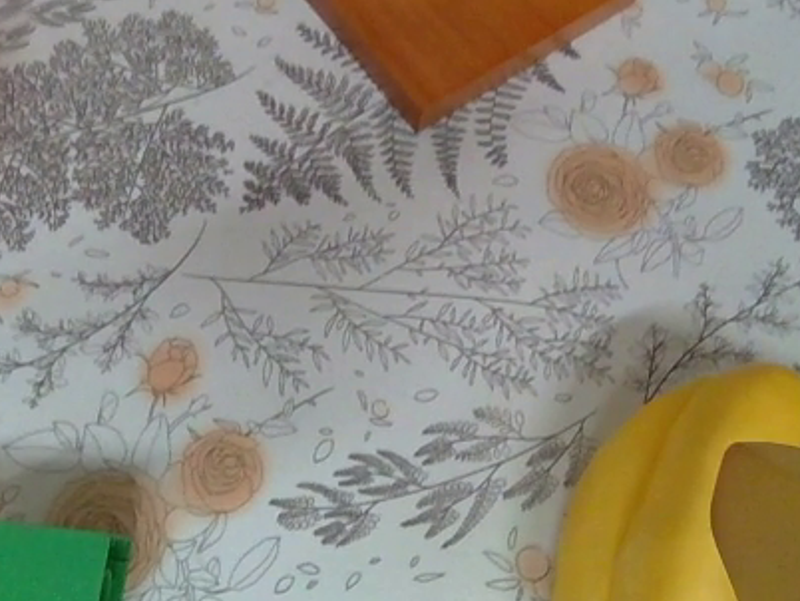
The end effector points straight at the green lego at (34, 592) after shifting 8 cm left and 12 cm down.
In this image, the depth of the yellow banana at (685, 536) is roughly 19 cm.
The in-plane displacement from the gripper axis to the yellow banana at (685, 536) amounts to 9 cm right and 9 cm down.
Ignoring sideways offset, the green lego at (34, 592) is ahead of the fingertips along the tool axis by 8 cm.
